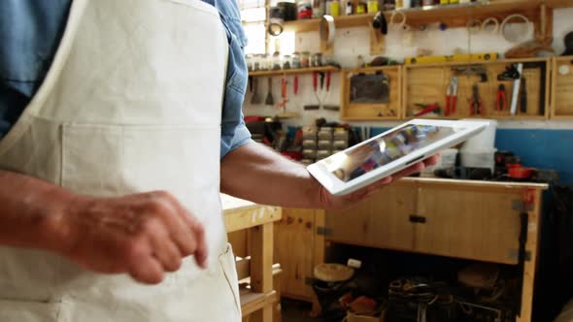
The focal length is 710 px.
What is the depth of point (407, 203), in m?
3.893
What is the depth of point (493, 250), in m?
3.685
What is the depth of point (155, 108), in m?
1.986
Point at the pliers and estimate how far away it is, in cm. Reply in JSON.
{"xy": [451, 97], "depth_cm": 431.7}
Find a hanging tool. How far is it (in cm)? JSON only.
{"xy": [517, 81], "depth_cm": 414.3}
